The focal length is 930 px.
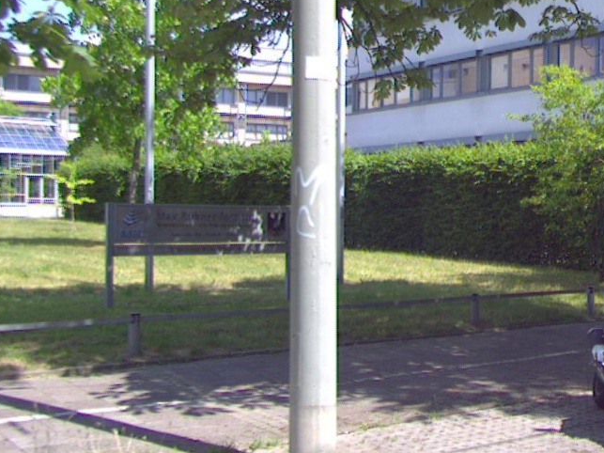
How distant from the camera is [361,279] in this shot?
19.0 m

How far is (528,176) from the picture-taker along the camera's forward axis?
21.7 meters

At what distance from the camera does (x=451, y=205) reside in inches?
973

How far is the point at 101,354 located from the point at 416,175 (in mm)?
17151

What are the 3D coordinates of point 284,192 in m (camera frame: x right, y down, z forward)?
(-0.50, -1.10, 32.06)

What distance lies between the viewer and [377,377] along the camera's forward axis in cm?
870

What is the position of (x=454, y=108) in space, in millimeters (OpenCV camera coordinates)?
(5623, -4206, 34069)

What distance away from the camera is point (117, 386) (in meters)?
8.41

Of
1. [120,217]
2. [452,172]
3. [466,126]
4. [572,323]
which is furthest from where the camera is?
[466,126]

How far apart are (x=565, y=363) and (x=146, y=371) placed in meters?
4.09

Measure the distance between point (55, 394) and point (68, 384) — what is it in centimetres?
38

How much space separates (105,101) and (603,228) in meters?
14.7

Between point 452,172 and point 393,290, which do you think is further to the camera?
point 452,172

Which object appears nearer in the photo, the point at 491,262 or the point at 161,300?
the point at 161,300

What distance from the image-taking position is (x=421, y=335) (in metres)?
10.8

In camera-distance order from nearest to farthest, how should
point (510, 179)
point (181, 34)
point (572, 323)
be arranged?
point (181, 34) → point (572, 323) → point (510, 179)

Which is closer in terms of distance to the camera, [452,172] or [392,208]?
[452,172]

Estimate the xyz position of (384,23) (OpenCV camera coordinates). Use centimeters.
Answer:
(98, -230, 1097)

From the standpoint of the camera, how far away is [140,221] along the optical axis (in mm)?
12842

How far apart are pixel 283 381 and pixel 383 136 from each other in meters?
29.9

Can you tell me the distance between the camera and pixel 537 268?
71.3 feet

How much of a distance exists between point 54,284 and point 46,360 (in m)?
8.67

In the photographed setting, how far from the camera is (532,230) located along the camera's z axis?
21887mm
